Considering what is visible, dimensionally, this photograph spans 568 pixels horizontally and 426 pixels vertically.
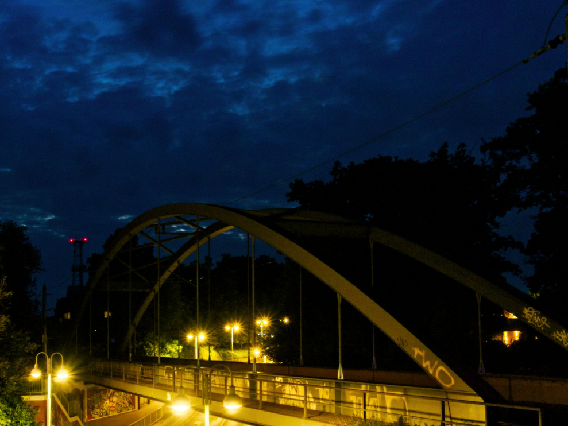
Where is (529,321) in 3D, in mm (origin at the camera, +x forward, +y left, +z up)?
(16078, -6064, -2687)

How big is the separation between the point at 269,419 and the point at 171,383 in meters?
9.82

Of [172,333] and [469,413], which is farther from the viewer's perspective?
[172,333]

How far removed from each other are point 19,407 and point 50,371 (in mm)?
11842

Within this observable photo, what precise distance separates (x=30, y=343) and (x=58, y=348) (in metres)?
19.9

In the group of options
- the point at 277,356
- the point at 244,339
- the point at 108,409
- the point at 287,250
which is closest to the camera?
the point at 287,250

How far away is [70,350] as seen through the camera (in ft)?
148

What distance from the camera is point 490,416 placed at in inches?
461

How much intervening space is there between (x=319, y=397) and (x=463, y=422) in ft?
14.5

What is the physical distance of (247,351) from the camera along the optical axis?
53.9 meters

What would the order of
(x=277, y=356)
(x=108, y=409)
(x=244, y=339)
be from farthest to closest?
(x=244, y=339) > (x=108, y=409) > (x=277, y=356)

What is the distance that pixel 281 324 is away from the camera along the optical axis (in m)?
33.2

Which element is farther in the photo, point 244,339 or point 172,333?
point 244,339

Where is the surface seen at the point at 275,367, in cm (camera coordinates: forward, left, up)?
(2888, 37, -698)

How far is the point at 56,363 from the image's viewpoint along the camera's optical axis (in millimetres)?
37735

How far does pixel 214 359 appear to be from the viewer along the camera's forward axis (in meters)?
51.5

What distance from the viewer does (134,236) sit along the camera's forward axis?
3876 centimetres

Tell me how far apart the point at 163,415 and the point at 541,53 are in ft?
109

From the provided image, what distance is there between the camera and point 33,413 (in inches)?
1134

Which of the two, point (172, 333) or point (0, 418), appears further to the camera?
point (172, 333)

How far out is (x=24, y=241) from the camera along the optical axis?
4600 centimetres

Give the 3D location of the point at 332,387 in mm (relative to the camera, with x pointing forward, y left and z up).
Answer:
(14744, -1103, -4025)

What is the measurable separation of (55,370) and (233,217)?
56.8 feet
